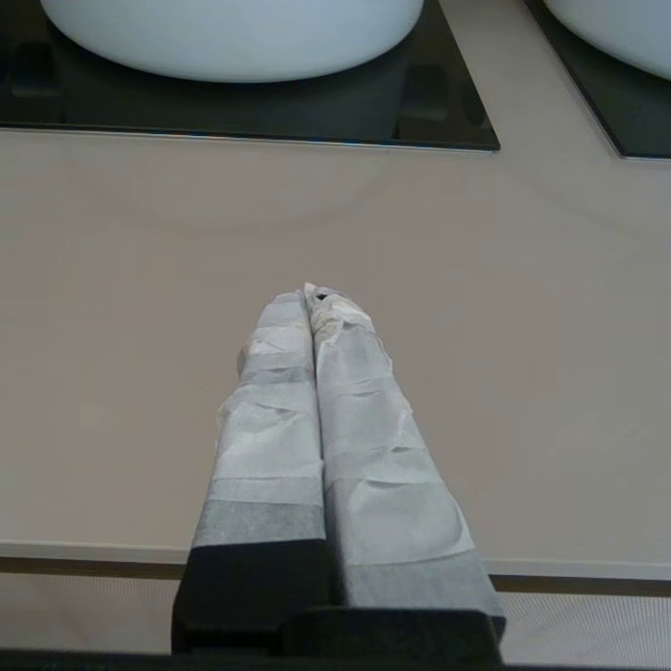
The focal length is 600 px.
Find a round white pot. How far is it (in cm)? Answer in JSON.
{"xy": [210, 40], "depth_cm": 37.5}
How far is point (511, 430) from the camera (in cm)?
23.2
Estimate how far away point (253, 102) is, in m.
0.375
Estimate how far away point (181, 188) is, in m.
0.315
